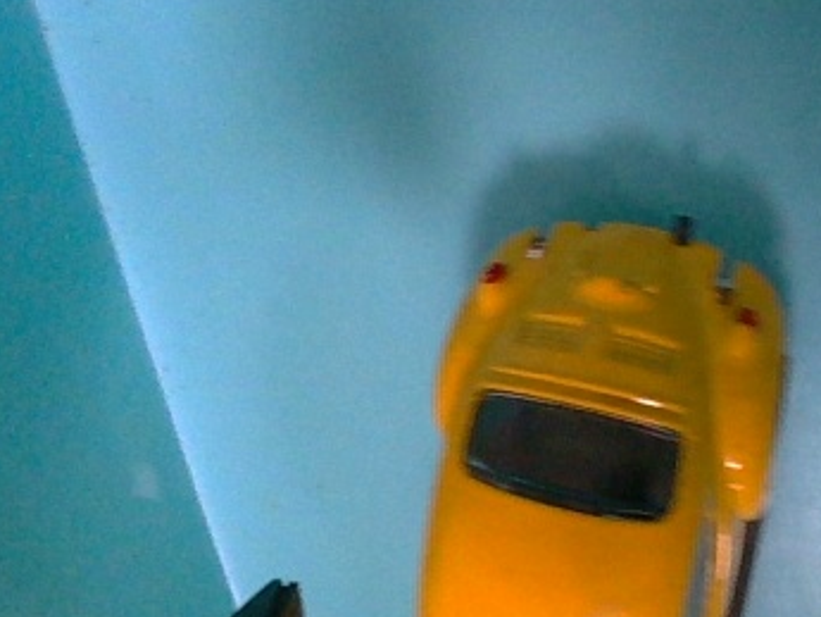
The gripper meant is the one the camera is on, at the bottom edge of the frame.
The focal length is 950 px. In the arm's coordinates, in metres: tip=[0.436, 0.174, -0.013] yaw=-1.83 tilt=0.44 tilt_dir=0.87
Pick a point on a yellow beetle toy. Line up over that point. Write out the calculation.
Yellow beetle toy: at (598, 530)
Spot straight below the gripper: (618, 541)
Error right in the picture ≈ -0.002 m
Error up in the picture ≈ 0.001 m
Picture right, in the arm's axes = (cos(yaw), sin(yaw)) = (cos(-1.83), sin(-1.83)) = (-0.256, -0.967)
Picture up, in the arm's axes = (-sin(yaw), cos(yaw)) = (0.967, -0.256)
Move = error right * picture right + error up * picture up = -0.002 * (-0.256, -0.967) + 0.001 * (0.967, -0.256) = (0.001, 0.002) m
Target = tip + move = (0.436, 0.174) + (0.001, 0.002) = (0.437, 0.176) m
Length of the move = sqrt(0.001^2 + 0.002^2) = 0.002 m
Lined up to begin with (within 0.02 m)? 0.002 < 0.02, so yes
